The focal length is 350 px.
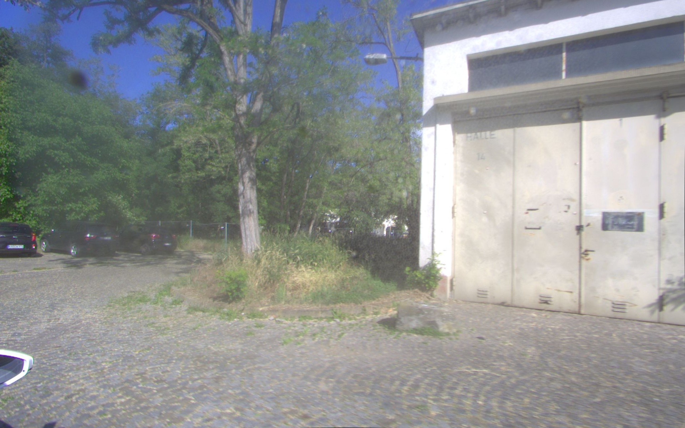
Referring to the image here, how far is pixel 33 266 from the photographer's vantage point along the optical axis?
12.2 metres

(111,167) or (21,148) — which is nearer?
(21,148)

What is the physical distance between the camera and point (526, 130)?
658 centimetres

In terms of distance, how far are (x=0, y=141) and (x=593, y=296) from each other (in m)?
27.4

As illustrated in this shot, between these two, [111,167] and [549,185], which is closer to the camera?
[549,185]

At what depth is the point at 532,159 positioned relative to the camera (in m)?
6.53

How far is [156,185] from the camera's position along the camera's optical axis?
38360 millimetres

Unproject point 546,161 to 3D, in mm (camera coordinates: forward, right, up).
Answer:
(6414, 3735, 1049)

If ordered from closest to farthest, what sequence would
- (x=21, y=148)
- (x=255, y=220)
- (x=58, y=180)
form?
(x=255, y=220) < (x=21, y=148) < (x=58, y=180)

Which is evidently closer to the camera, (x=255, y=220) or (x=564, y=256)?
(x=564, y=256)

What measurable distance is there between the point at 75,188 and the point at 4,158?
12.0ft

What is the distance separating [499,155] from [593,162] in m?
1.52

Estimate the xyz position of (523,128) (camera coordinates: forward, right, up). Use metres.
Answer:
(6.61, 3.42, 1.68)

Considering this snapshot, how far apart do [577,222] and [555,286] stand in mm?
1148

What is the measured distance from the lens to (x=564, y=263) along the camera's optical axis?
245 inches

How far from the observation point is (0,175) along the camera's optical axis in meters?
20.9

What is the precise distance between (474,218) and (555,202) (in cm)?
141

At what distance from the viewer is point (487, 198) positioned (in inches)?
270

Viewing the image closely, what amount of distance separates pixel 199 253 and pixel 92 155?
9.98 m

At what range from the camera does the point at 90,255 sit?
1712 cm

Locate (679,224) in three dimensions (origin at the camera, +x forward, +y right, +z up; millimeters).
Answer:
(5552, 5338, -53)

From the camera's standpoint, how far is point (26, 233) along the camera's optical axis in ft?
49.4

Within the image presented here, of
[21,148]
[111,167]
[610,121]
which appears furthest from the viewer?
[111,167]
